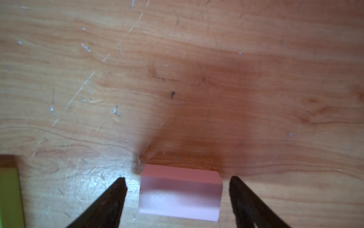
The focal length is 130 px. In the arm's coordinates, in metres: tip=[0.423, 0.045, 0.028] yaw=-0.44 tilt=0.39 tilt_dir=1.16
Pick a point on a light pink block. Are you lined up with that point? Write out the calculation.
Light pink block: pixel (180, 195)
Going straight down, the gripper lands at: (179, 185)
Error right in the image ≈ 0.001 m
Error up in the image ≈ 0.000 m
Image right, in the arm's axes = (cos(yaw), sin(yaw)) = (cos(-0.44), sin(-0.44)) = (0.905, -0.426)
Image up, in the arm's axes = (-sin(yaw), cos(yaw)) = (0.426, 0.905)
Move = error right × image right + error up × image up = 0.001 × (0.905, -0.426) + 0.000 × (0.426, 0.905) = (0.001, 0.000) m
Target = tip + move = (0.423, 0.045) + (0.001, 0.000) = (0.424, 0.045) m
Length of the move = √(0.001² + 0.000²) = 0.001 m
Lined up (within 0.02 m)? 0.001 < 0.02, so yes
